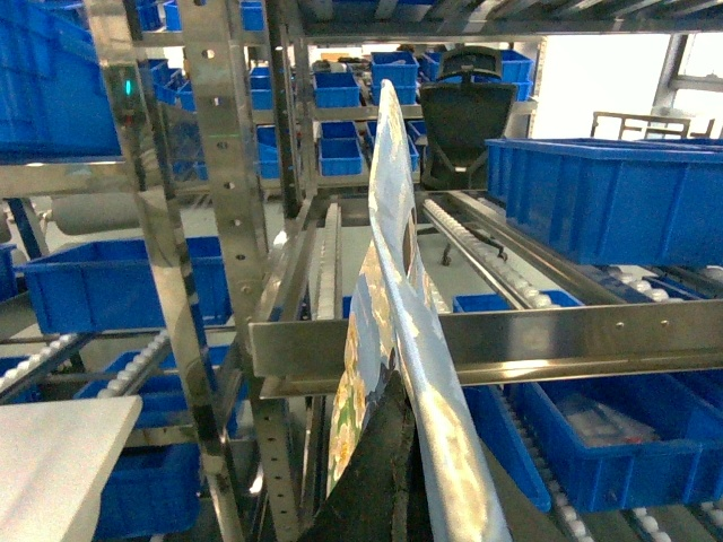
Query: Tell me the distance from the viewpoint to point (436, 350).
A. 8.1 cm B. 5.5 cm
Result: A
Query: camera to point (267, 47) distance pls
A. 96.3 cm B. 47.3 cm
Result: A
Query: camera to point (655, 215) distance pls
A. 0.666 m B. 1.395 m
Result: A
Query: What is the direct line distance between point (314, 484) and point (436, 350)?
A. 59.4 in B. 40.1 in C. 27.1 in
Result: B
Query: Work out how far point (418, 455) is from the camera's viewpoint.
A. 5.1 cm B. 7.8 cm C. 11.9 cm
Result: B
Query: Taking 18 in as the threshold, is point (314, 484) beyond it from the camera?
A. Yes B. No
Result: A
